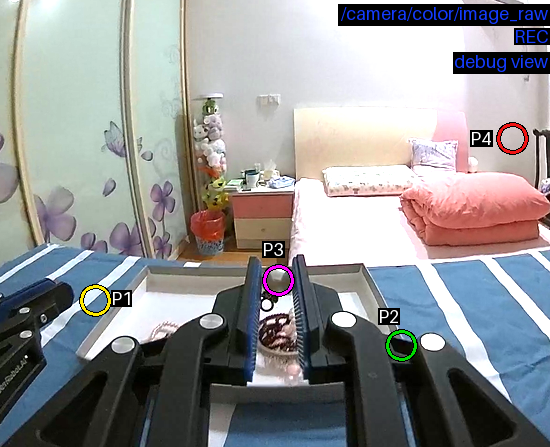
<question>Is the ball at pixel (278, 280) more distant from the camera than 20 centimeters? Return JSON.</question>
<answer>{"result": false}</answer>
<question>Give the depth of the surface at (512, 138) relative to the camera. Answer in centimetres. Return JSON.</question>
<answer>{"result_cm": 195.0}</answer>
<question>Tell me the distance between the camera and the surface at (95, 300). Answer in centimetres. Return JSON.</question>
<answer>{"result_cm": 37.2}</answer>
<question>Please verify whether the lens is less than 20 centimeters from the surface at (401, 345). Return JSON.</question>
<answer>{"result": true}</answer>
